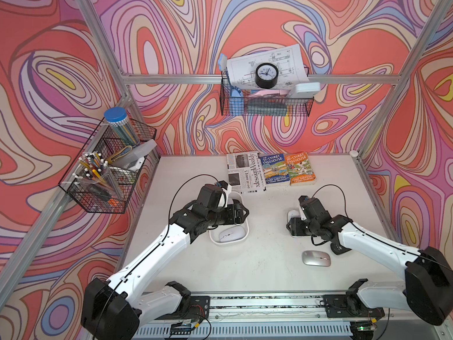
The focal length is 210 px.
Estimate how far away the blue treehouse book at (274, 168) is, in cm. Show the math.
True size ≈ 13.4 cm
Endpoints: (262, 170), (287, 166)
Apparent size = √((287 - 262)² + (170 - 166)²) = 25 px
Distance = focal length · true size / apparent size = 210 · 13.4 / 25 = 112.6 cm
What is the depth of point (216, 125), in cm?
111.8
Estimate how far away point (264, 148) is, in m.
1.237
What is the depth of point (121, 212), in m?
0.695
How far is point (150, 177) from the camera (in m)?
1.179
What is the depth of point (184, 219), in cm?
54.8
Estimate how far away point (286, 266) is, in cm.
84.2
